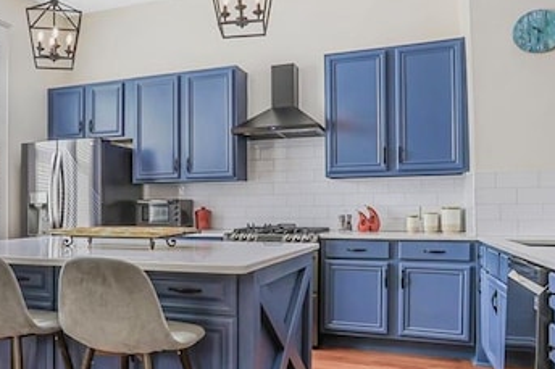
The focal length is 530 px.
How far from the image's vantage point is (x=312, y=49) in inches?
201

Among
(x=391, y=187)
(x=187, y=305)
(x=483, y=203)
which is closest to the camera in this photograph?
(x=187, y=305)

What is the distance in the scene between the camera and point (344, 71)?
4.66 metres

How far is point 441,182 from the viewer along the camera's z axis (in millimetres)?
4759

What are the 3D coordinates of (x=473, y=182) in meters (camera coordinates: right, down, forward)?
(1.41, 0.00, 4.20)

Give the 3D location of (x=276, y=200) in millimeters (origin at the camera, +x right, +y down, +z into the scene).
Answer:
(-26, 158, 5100)

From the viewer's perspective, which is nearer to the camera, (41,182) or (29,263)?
(29,263)

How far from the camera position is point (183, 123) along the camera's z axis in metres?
5.03

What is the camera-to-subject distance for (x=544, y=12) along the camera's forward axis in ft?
13.3

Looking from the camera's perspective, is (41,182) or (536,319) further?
(41,182)

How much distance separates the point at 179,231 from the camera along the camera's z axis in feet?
8.40

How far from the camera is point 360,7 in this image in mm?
5028

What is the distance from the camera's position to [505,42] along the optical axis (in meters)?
4.10

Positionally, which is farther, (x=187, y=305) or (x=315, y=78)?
(x=315, y=78)

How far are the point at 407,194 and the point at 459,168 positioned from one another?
0.57m

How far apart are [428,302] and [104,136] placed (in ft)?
11.1

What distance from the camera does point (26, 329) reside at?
6.17 ft

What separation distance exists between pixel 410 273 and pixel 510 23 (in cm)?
190

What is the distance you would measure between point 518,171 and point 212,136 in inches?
97.7

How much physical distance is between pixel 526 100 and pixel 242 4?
2.51m

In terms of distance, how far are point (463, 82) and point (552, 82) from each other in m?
0.58

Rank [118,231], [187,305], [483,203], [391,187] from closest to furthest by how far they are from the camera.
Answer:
1. [187,305]
2. [118,231]
3. [483,203]
4. [391,187]

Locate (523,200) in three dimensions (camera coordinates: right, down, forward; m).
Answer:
(1.70, 0.12, 4.06)
